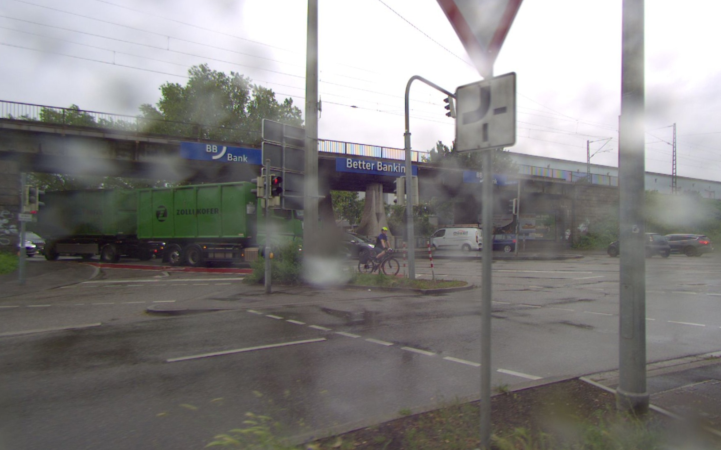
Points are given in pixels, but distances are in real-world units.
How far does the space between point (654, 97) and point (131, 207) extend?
25.8 metres

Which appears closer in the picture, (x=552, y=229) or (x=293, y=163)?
(x=293, y=163)

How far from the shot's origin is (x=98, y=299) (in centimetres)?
1044

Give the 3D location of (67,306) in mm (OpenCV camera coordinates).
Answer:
(-6378, 1706, 9720)

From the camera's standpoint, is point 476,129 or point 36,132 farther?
point 36,132

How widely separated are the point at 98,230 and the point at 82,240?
170 cm

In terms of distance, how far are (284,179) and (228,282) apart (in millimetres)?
3514

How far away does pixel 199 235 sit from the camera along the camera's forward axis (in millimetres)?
21931

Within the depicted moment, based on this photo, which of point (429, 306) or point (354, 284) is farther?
point (429, 306)

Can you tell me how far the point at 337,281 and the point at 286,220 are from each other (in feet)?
22.3

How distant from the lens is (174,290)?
12120 millimetres

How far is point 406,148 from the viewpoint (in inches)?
517

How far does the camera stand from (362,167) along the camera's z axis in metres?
30.1

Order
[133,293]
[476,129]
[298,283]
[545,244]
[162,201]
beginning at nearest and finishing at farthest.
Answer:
[476,129]
[133,293]
[298,283]
[162,201]
[545,244]

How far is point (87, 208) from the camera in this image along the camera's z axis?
79.9 feet

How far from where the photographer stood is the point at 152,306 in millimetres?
8820

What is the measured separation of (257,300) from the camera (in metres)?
9.59

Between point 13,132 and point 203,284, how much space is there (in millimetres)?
16103

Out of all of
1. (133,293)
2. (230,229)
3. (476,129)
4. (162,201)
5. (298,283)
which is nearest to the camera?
(476,129)

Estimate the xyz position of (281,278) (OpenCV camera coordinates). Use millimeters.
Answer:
(-2455, 1609, 13748)

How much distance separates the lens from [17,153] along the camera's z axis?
23.4m

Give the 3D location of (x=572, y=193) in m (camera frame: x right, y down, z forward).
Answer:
(20.86, -2.96, 42.13)

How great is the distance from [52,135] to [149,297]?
17.1 metres
